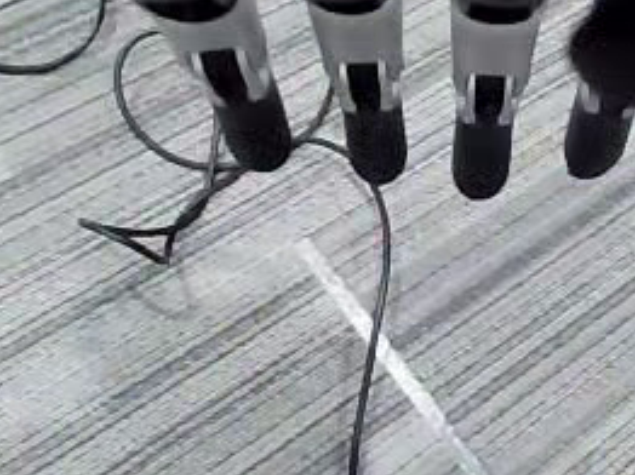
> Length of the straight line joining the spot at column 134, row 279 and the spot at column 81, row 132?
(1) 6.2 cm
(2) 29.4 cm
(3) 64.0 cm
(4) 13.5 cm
4
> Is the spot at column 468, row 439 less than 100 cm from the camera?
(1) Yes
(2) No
1
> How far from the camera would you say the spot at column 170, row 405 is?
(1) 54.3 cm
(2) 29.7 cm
1
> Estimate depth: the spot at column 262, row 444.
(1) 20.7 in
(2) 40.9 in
1
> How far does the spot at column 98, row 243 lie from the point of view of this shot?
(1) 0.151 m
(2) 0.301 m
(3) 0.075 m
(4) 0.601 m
4
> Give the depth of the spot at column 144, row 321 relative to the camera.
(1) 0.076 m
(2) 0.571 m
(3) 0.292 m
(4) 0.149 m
2
